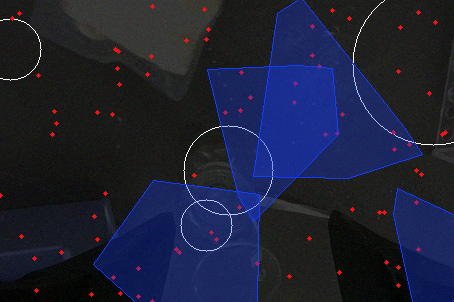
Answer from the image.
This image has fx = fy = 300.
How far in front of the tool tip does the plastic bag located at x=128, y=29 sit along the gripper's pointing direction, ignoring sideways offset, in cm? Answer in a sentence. The forward offset of the plastic bag located at x=128, y=29 from the gripper's fingertips along the tool axis is 10.6 centimeters.
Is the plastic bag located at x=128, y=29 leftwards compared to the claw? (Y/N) Y.
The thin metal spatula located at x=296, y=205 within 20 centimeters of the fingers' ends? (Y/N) Y.
